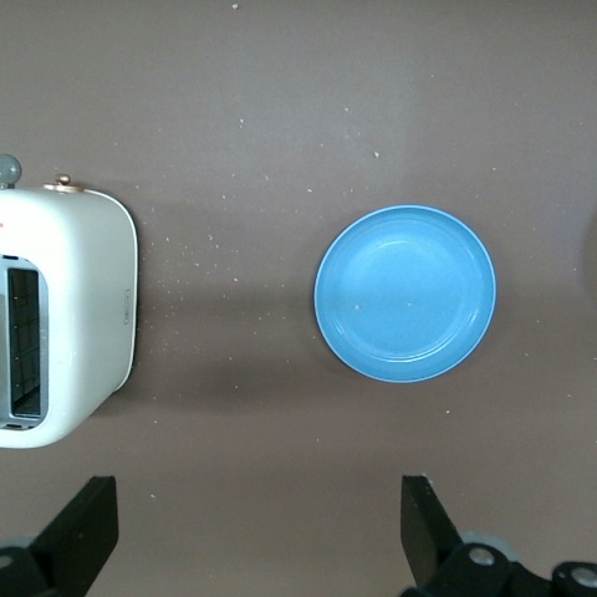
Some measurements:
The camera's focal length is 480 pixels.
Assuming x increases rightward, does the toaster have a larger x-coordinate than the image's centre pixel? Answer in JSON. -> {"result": "no"}
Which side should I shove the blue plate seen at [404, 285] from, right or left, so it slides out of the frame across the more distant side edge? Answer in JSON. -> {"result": "right"}
